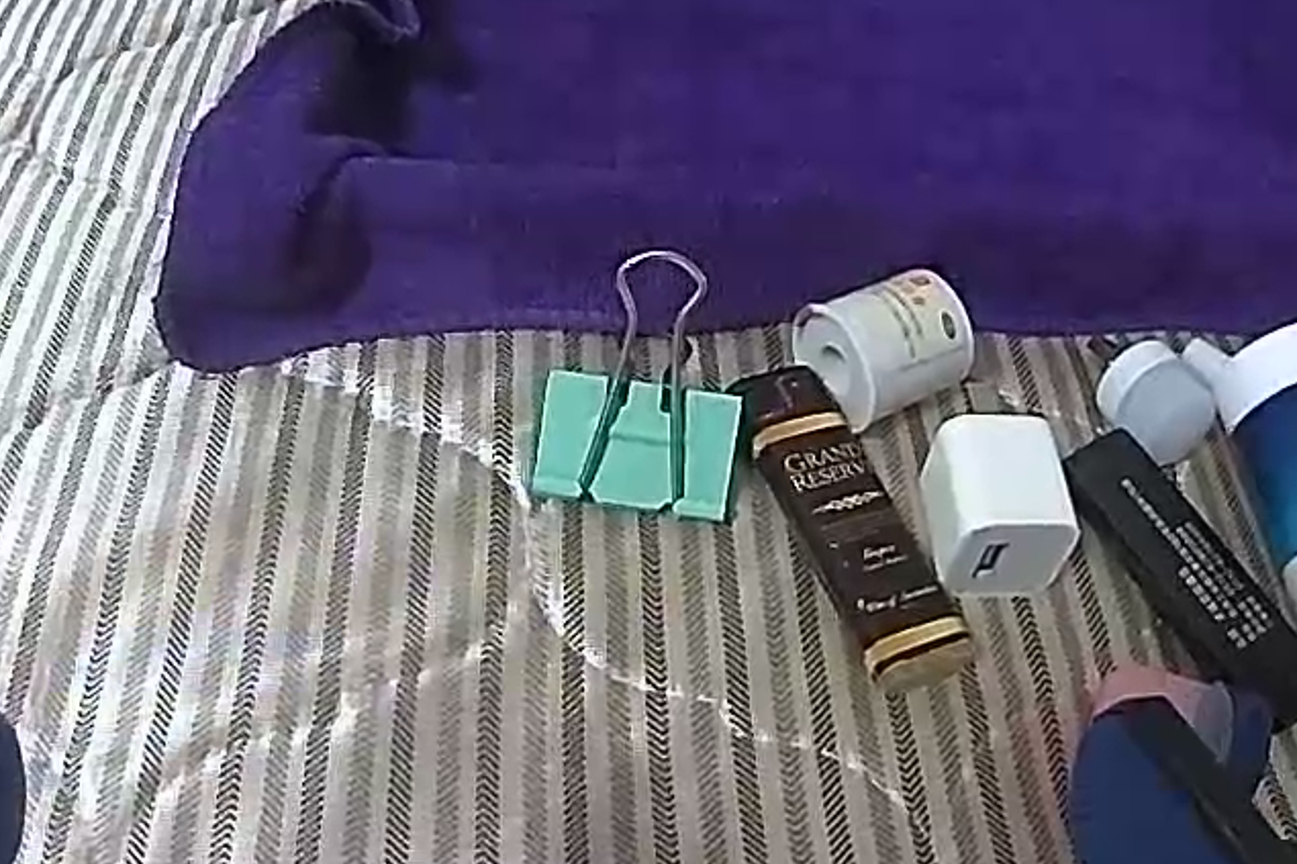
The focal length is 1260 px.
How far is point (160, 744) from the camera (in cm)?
22.2
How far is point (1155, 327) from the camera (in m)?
0.300
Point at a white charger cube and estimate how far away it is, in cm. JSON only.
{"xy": [995, 491], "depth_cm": 23.8}
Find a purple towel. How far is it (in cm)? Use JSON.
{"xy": [801, 56], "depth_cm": 36.9}
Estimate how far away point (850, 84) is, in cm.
36.1
